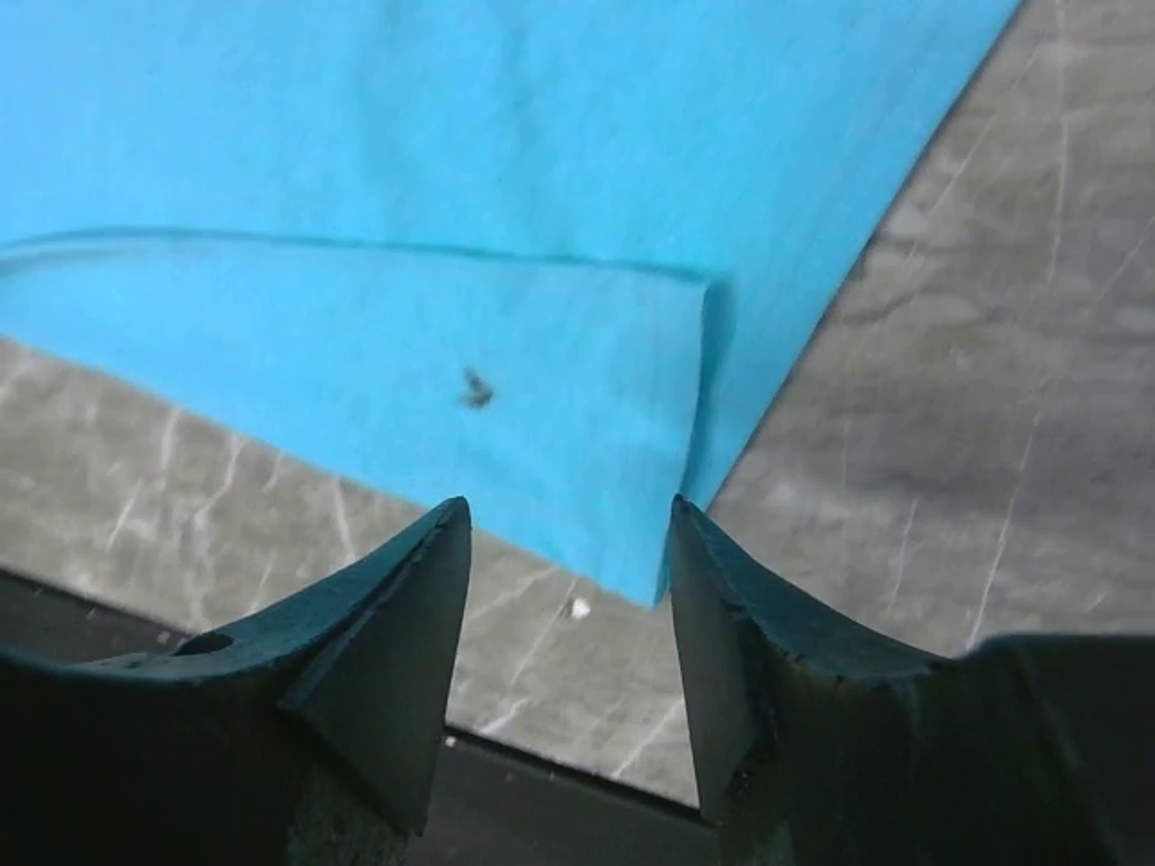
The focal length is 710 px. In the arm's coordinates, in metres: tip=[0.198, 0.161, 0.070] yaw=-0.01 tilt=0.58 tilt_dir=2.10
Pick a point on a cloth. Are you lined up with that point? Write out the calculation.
Cloth: at (663, 179)
Spot straight below the gripper: (644, 418)
Offset right in the picture ≈ 0.004 m
Offset up in the picture ≈ 0.065 m
Picture right, in the arm's axes = (cos(yaw), sin(yaw)) = (cos(-0.01), sin(-0.01)) = (1.000, -0.010)
Picture up, in the arm's axes = (-sin(yaw), cos(yaw)) = (0.010, 1.000)
Move = offset right × picture right + offset up × picture up = 0.004 × (1.000, -0.010) + 0.065 × (0.010, 1.000) = (0.005, 0.065) m
Goal = tip + move = (0.198, 0.161) + (0.005, 0.065) = (0.203, 0.226) m
Length of the move = √(0.005² + 0.065²) = 0.065 m
Lined up (within 0.02 m)? 0.065 ≥ 0.02, so no
